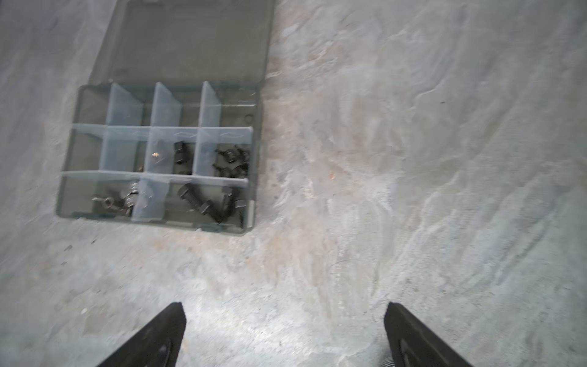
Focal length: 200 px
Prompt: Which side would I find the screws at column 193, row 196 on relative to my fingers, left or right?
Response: left

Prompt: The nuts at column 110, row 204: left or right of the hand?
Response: left

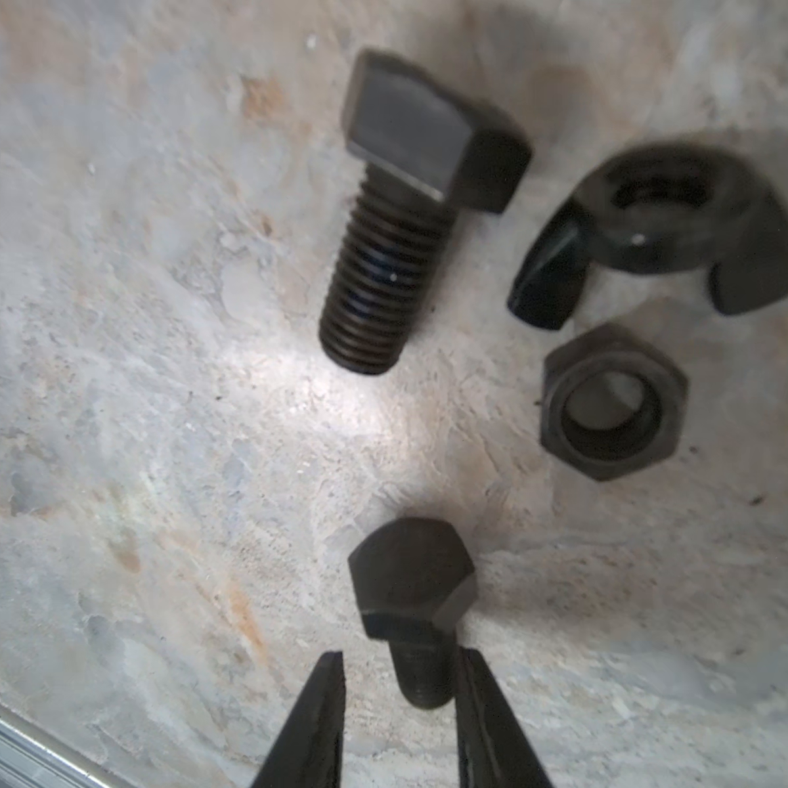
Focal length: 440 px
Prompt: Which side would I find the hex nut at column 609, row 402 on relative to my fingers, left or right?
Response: right

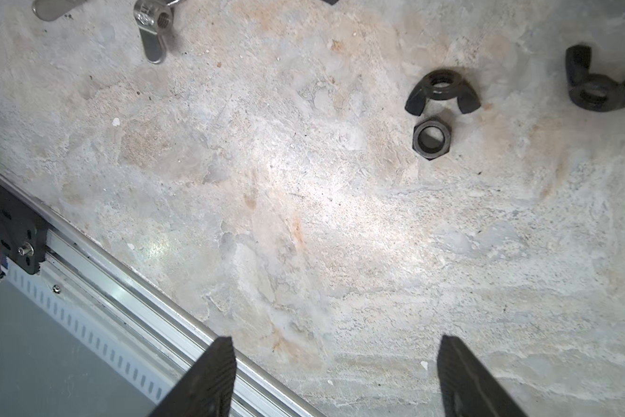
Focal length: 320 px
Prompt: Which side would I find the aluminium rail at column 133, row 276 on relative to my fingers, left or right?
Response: left

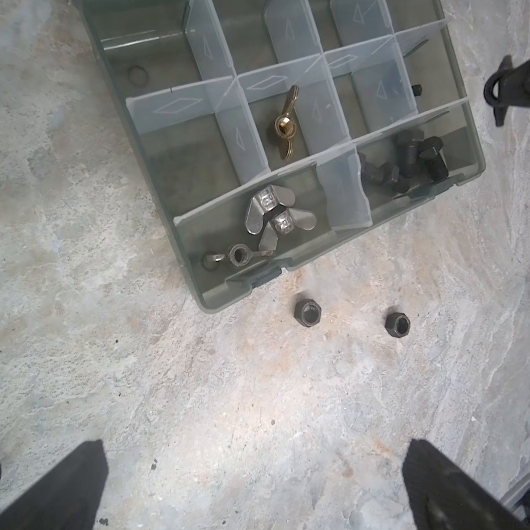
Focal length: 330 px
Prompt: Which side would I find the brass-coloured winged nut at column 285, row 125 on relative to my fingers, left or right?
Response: right

